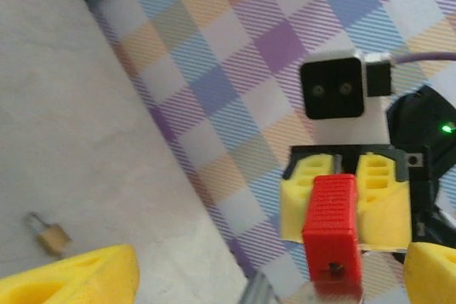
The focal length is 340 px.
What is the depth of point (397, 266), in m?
0.708
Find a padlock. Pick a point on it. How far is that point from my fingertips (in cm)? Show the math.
Where the fingertips would meet: at (270, 262), depth ≈ 9.3 cm
Padlock: at (52, 236), depth ≈ 33.2 cm
Ahead = object depth − fingertip depth = 33.2 − 9.3 = 23.9 cm
Right of the fingertips ≈ -21.6 cm
Down from the fingertips ≈ 6.6 cm
Distance = √(ahead² + right² + down²) = √(23.9² + (-21.6)² + 6.6²) = 32.9 cm
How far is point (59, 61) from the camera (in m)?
0.509
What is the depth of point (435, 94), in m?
0.280
